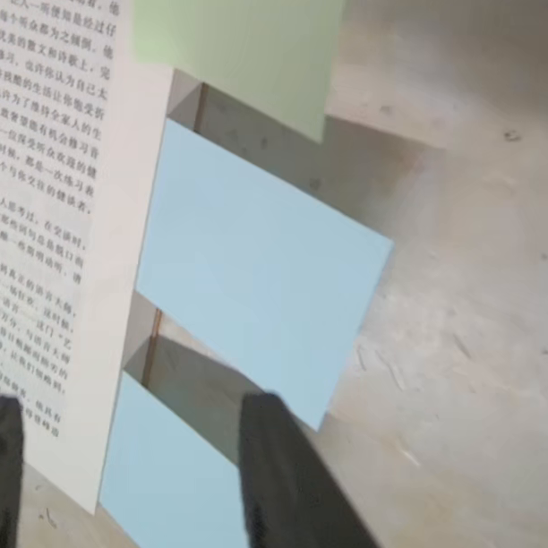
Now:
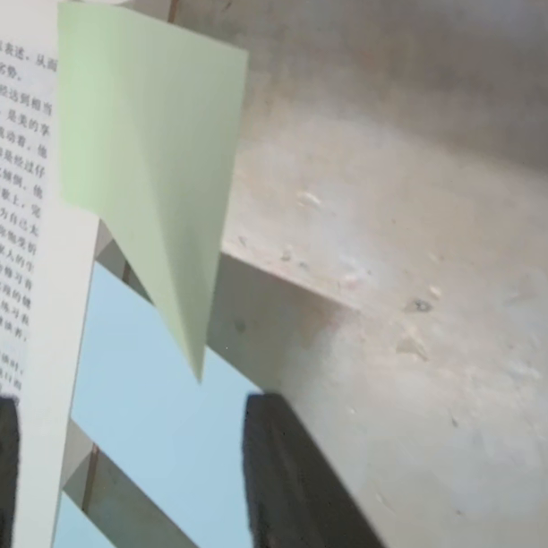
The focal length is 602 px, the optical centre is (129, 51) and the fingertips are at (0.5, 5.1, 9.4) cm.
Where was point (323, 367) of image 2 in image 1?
[404, 213]
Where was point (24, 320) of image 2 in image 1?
[88, 191]
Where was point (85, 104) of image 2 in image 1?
out of view
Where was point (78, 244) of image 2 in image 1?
[150, 102]
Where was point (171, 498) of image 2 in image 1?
[241, 361]
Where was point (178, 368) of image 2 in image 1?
[263, 211]
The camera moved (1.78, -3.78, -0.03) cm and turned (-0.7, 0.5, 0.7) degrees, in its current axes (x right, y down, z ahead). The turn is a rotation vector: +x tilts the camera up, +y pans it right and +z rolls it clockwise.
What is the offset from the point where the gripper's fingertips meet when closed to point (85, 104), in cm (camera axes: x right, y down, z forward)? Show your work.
Same point in image 1: out of view, so can't triangulate
Depth by eye ≈ 14.8 cm
Right of the camera = (x - centre x) × depth / focal length = (85 - 129) × 14.8 / 602 = -1.1 cm
Down from the camera = (y - centre y) × depth / focal length = (104 - 51) × 14.8 / 602 = 1.3 cm
From the fingertips = (right, down, depth) - fingertips = (-1.1, 1.3, 14.8) - (0.5, 5.1, 9.4) = (-1.6, -3.8, 5.4) cm
If I closed now, would that point be between the fingertips? no
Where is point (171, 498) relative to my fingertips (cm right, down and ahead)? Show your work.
Same point in image 1: (241, 361)
Lens distortion: small
Corrected for the turn = (241, 361) rotated by (0.7, -0.5, -0.7) degrees = (239, 350)
Parallax in y = 350 - 498 = -148 px
Pixels from centre = 350 - 51 = 299 px
Depth = (focal length × move down - pixels from centre × move ahead) / parallax = (602 × (-3.78) - 299 × (-0.03)) / (-148) = (-2275.56 - (-8.97)) / (-148) = -2266.59 / (-148) = 15.3 cm
Right of the camera ≈ 1.1 cm
Down from the camera ≈ 10.6 cm
From the fingertips = (right, down, depth) - fingertips = (1.1, 10.6, 15.3) - (0.5, 5.1, 9.4) = (0.6, 5.5, 5.9) cm
If I closed now, would that point be between the fingertips? no
